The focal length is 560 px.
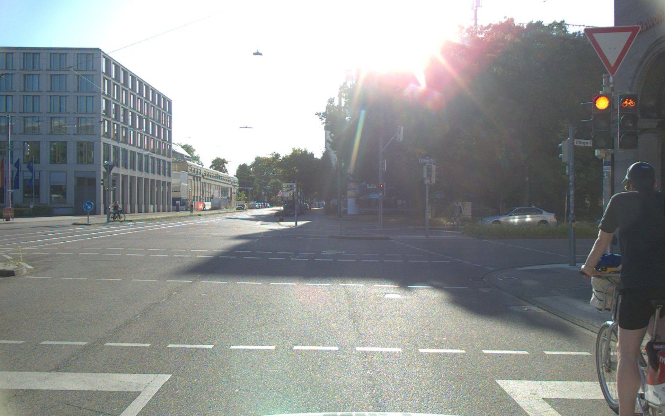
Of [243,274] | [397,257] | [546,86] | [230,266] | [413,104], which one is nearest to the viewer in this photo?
[243,274]

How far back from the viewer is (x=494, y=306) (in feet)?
30.0

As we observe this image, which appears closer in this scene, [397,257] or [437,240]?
[397,257]

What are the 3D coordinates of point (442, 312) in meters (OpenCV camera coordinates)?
(1.59, 1.57, 8.52)

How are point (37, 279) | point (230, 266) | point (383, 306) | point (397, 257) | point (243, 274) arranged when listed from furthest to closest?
point (397, 257) → point (230, 266) → point (243, 274) → point (37, 279) → point (383, 306)

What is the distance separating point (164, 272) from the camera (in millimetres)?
12680

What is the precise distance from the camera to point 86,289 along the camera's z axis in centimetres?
991

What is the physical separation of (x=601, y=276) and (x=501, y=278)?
852cm

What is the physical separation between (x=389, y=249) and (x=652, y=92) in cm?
938

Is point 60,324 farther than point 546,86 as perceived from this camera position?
No

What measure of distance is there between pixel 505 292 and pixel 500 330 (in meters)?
3.56

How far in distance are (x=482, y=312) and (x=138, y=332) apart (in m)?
5.03

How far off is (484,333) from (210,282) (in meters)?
5.93

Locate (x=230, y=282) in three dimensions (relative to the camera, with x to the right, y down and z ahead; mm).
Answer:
(-2179, 1489, 11324)

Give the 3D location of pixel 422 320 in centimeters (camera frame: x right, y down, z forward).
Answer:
(119, 156, 791)

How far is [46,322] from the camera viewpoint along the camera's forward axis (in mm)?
7307

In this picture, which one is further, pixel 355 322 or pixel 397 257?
pixel 397 257

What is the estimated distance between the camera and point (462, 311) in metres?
8.67

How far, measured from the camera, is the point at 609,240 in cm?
401

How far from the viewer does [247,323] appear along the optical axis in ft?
24.6

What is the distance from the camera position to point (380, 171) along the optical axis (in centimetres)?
4075

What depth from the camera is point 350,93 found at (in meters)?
55.1

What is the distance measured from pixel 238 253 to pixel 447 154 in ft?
94.3
